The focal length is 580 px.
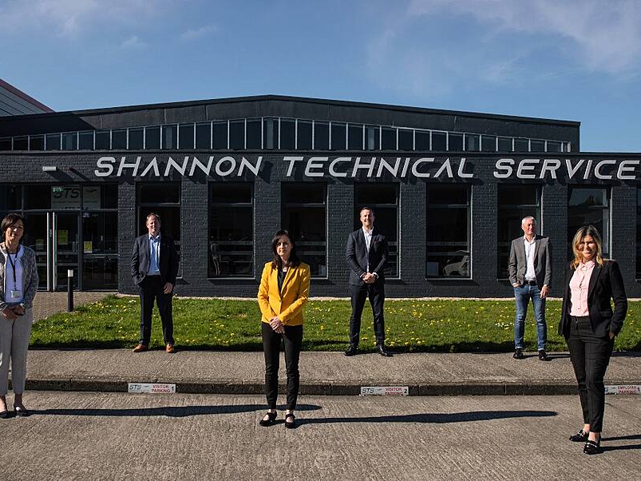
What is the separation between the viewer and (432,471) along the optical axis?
422 centimetres

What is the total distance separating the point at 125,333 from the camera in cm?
922

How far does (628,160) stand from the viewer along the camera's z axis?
17489mm

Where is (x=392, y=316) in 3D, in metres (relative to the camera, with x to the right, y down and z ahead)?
(1.47, 1.57, 12.04)

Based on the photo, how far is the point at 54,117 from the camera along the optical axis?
75.6ft

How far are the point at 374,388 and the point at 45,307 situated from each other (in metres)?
9.41

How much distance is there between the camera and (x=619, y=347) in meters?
8.76

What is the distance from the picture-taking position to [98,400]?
5980mm

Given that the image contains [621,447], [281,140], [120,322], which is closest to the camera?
[621,447]

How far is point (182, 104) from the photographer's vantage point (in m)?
21.6

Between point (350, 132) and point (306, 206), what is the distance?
254 inches

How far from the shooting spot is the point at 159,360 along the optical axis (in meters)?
7.42

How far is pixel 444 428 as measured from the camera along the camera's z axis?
5.26 m

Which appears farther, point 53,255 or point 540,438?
point 53,255

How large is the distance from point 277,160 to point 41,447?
12.5 meters

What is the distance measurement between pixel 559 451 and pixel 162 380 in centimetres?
408

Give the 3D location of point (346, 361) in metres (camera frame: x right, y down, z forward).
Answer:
(0.33, 1.58, 7.56)

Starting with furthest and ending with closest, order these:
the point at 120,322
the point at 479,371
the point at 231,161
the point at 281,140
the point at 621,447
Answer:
1. the point at 281,140
2. the point at 231,161
3. the point at 120,322
4. the point at 479,371
5. the point at 621,447

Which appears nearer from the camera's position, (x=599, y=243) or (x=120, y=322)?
(x=599, y=243)

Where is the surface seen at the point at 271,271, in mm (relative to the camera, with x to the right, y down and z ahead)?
(-450, 282, 5278)

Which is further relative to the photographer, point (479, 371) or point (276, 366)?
point (479, 371)

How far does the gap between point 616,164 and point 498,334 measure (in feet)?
33.6

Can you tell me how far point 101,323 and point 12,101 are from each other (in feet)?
73.9
